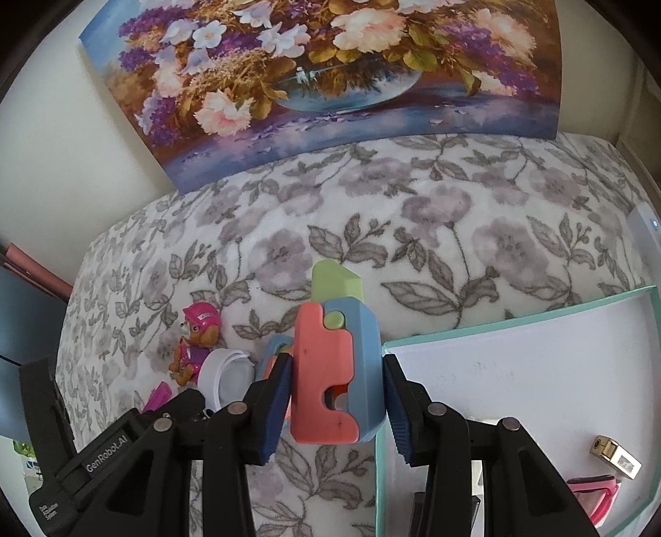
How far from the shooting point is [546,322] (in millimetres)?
138

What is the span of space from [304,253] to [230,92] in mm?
231

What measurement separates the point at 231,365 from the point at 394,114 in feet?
1.051

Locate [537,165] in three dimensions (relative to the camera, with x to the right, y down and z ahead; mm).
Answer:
(243, -130, 213)

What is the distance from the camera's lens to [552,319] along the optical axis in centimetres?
13.1

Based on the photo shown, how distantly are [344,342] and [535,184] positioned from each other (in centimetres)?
26.6

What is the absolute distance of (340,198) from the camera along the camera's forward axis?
26.0cm

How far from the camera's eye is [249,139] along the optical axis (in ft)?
1.001

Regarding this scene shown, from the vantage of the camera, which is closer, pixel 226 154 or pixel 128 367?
pixel 128 367

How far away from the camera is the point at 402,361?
0.553ft

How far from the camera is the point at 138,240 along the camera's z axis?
14.88 inches

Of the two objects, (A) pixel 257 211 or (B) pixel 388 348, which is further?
(A) pixel 257 211

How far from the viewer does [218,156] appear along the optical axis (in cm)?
32.5

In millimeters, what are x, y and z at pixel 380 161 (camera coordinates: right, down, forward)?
(56, -123, 272)

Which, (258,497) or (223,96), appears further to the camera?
(223,96)

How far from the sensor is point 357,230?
0.236 m

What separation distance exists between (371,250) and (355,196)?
6.9 centimetres

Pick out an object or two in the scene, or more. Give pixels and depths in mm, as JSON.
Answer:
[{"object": "mint-rimmed tray", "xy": [513, 367], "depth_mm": 140}, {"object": "big flower painting", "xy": [329, 77], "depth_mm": 234}]
